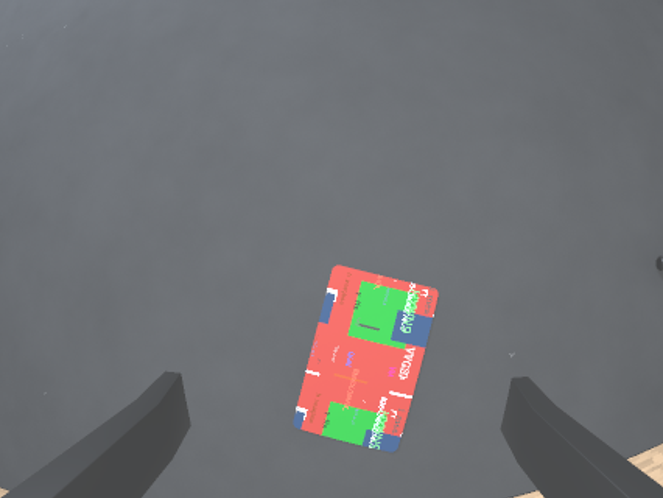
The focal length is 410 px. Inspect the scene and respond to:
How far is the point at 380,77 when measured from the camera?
217 mm

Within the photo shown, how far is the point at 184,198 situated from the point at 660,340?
0.937 feet

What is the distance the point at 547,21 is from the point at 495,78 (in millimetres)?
68

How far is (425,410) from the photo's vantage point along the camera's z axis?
189mm

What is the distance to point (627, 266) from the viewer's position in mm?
186

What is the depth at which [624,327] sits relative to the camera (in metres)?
0.182

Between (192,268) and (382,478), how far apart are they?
0.486ft

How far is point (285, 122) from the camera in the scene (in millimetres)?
219

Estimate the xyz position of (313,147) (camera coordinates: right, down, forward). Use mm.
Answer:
(-10, -55, 215)

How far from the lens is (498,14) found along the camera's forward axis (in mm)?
216

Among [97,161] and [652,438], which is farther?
[97,161]

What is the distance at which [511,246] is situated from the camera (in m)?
0.196

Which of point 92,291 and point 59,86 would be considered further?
point 59,86

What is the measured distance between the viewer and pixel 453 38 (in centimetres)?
21.6

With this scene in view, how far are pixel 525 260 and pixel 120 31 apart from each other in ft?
1.017

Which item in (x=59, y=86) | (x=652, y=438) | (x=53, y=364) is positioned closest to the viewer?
(x=652, y=438)

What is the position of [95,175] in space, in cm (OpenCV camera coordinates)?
(-15.0, -4.5, 22.8)
